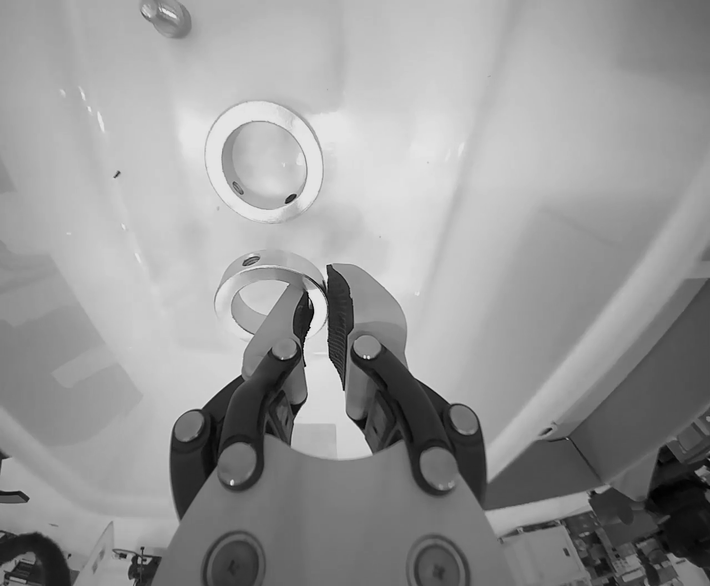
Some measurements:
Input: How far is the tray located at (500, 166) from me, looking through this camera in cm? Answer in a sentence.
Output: That's 13.5 centimeters.
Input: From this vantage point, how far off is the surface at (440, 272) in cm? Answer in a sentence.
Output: The depth is 17.2 centimeters.
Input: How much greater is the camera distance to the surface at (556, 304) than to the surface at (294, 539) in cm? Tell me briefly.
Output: Roughly 10.0 centimeters farther from the camera.
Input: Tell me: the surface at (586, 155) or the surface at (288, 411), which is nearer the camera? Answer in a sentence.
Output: The nearer one is the surface at (288, 411).
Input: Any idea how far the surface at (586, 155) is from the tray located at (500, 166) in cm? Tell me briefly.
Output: Around 5.0 centimeters, point to point.
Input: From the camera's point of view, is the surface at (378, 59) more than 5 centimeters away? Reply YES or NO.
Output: YES
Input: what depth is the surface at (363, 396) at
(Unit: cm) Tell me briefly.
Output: Roughly 8.7 centimeters from the viewpoint.
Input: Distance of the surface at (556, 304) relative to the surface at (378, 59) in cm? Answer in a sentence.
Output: It's about 15.1 centimeters.
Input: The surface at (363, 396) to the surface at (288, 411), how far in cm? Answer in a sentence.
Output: That's roughly 2.5 centimeters.
